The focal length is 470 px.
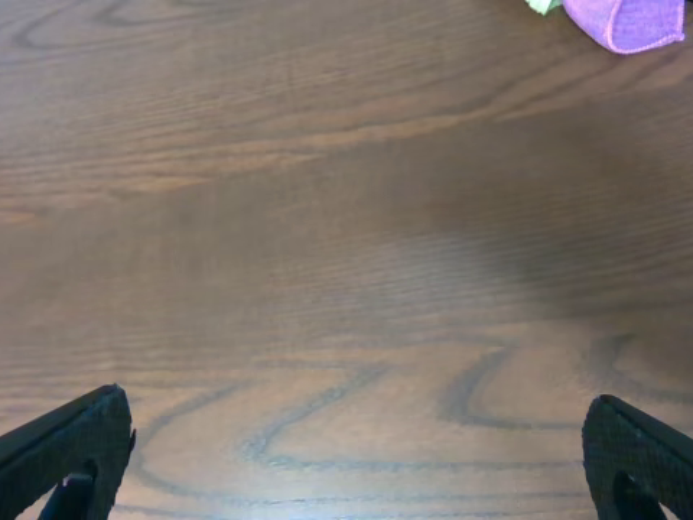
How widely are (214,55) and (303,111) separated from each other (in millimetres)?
129

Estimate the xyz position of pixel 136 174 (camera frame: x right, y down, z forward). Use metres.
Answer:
(-0.194, -0.080, 0.435)

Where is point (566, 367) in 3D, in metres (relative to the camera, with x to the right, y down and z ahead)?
(0.142, 0.069, 0.298)

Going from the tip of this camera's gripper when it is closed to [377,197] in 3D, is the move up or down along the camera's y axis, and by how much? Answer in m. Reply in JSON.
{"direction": "up", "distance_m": 0.084}

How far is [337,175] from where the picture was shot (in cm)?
38.5

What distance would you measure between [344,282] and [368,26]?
249 mm

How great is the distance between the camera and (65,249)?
0.42 metres

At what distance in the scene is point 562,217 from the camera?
1.087 feet

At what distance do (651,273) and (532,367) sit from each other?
102mm

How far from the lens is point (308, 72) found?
43.1 centimetres

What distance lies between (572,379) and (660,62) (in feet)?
0.84

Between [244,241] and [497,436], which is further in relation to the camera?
[244,241]

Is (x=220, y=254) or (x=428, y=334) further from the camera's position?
(x=220, y=254)

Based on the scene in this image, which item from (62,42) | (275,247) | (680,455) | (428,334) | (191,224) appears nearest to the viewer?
(680,455)

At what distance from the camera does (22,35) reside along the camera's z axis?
550 millimetres

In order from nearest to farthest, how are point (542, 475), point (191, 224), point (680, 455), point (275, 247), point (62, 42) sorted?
point (680, 455) → point (542, 475) → point (275, 247) → point (191, 224) → point (62, 42)

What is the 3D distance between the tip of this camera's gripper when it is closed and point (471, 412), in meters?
0.23

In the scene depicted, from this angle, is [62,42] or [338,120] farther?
[62,42]

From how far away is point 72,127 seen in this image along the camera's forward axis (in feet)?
1.56

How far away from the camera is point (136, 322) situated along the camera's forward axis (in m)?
0.38

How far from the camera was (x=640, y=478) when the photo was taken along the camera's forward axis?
77 millimetres

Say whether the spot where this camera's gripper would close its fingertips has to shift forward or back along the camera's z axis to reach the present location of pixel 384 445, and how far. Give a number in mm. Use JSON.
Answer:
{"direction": "forward", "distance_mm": 212}

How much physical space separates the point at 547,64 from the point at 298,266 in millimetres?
261

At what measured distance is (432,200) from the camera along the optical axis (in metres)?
0.36

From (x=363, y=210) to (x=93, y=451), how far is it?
0.986ft

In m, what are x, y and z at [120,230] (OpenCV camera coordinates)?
(-0.200, -0.026, 0.416)

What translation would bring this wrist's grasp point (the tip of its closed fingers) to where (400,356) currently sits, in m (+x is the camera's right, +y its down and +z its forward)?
(0.036, 0.032, 0.229)
